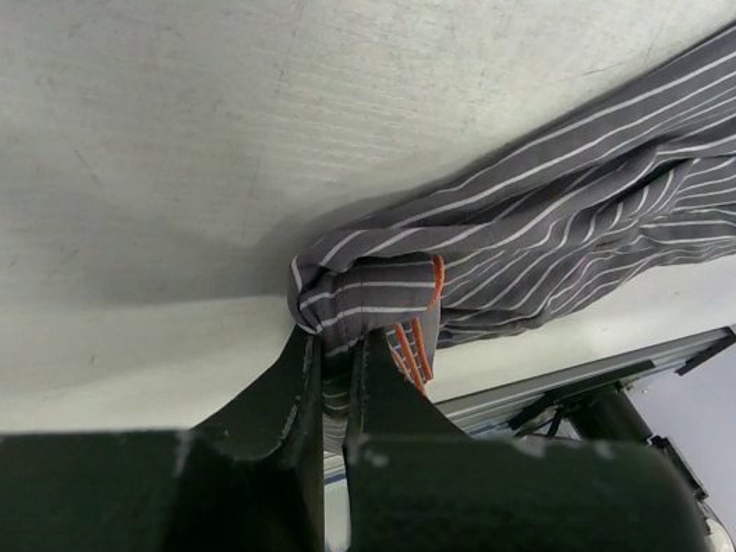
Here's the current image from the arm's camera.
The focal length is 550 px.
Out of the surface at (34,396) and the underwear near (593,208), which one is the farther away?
underwear near (593,208)
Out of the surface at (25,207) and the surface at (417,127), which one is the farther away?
surface at (417,127)
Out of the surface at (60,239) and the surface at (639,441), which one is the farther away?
surface at (639,441)
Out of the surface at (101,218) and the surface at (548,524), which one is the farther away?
surface at (101,218)
